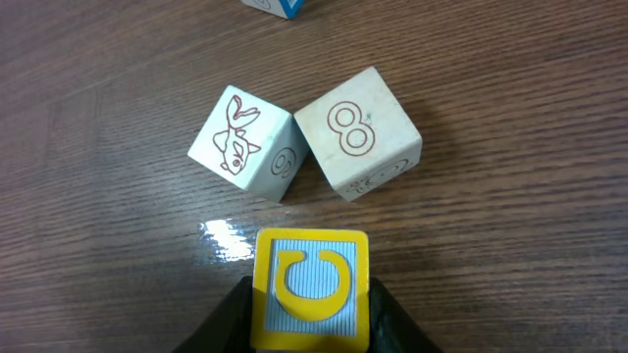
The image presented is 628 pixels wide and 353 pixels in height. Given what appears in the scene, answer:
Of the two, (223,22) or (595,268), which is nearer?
(595,268)

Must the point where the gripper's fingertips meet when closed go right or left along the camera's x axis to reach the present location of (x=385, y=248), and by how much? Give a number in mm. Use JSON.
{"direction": "right", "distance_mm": 27}

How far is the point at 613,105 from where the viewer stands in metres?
0.104

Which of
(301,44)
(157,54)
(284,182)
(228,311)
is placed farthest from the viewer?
(157,54)

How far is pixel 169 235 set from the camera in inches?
5.66

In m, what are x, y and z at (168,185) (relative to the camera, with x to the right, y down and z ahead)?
(-0.068, 0.005, 0.151)

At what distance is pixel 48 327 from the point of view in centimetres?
15.2

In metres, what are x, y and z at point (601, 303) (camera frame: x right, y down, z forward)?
(0.086, 0.038, 0.094)

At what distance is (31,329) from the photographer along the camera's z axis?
15.5 cm

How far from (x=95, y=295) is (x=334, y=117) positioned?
0.140 metres

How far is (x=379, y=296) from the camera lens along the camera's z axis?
0.257 ft

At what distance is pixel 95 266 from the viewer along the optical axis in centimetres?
15.2

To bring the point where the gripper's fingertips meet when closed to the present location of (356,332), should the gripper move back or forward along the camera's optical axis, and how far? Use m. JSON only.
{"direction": "back", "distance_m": 0.018}

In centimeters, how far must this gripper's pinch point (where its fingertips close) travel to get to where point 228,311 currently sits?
3.1

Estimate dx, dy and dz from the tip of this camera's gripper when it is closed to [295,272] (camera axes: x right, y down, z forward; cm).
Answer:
(-0.4, -1.0, -1.3)

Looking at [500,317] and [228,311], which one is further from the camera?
[500,317]

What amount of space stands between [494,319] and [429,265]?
2.5cm

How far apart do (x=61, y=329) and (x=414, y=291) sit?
0.535 feet

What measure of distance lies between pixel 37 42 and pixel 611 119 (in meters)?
0.309

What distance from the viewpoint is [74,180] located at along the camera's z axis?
0.558ft

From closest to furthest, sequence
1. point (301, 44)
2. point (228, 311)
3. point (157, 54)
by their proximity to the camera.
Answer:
point (228, 311)
point (301, 44)
point (157, 54)

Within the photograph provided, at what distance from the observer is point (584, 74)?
0.358ft

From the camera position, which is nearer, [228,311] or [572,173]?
[228,311]

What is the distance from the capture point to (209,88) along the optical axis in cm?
15.7

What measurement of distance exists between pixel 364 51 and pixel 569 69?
7.4cm

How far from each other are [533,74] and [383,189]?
68 mm

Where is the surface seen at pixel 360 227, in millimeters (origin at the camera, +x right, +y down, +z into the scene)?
(19, 20, 120)
